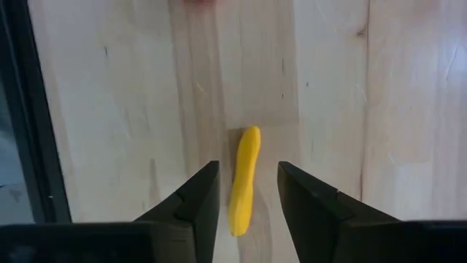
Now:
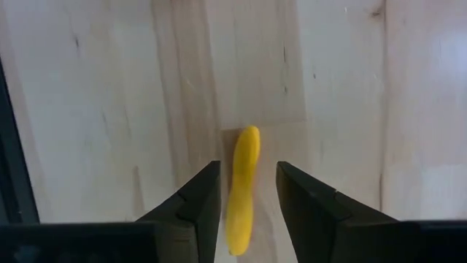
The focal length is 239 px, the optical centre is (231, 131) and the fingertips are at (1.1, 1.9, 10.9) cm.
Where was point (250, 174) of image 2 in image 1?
[251, 167]
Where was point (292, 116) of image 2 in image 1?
[287, 117]
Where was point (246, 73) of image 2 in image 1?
[250, 81]
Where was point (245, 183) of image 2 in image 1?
[246, 175]
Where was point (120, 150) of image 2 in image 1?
[139, 144]
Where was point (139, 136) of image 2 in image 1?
[156, 132]
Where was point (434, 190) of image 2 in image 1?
[407, 185]
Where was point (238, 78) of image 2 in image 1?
[242, 85]
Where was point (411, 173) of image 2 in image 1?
[387, 170]
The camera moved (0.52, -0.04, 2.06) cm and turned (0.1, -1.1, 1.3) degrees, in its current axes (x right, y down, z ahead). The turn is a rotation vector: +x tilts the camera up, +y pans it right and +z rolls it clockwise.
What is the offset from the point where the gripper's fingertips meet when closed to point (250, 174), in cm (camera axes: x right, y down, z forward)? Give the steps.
In image 1: (251, 167)
Lens distortion: small
Without the rotation = (251, 167) rotated by (-0.1, 1.1, -1.3) degrees = (256, 167)
Parallax in y = 167 - 174 = -7 px, too small to triangulate
Estimated depth: about 11.7 cm
Right of the camera = (x - centre x) * depth / focal length = (250 - 231) * 11.7 / 239 = 0.9 cm
Down from the camera = (y - centre y) * depth / focal length = (174 - 131) * 11.7 / 239 = 2.1 cm
Offset = (right, down, depth) - fingertips = (0.9, 2.1, 11.7) - (1.1, 1.9, 10.9) = (-0.2, 0.2, 0.8) cm
If I closed now, would that point be between the fingertips? maybe
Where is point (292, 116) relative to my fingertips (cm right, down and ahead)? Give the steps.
In image 1: (287, 117)
Lens distortion: small
Without the rotation = (287, 117) rotated by (-0.1, 1.1, -1.3) degrees = (292, 116)
Parallax in x = 292 - 292 = 0 px, too small to triangulate
Estimated depth: about 12.2 cm
Right of the camera = (x - centre x) * depth / focal length = (292 - 231) * 12.2 / 239 = 3.1 cm
Down from the camera = (y - centre y) * depth / focal length = (116 - 131) * 12.2 / 239 = -0.8 cm
Offset = (right, down, depth) - fingertips = (3.1, -0.8, 12.2) - (1.1, 1.9, 10.9) = (2.0, -2.7, 1.3) cm
If I closed now, would that point be between the fingertips? no
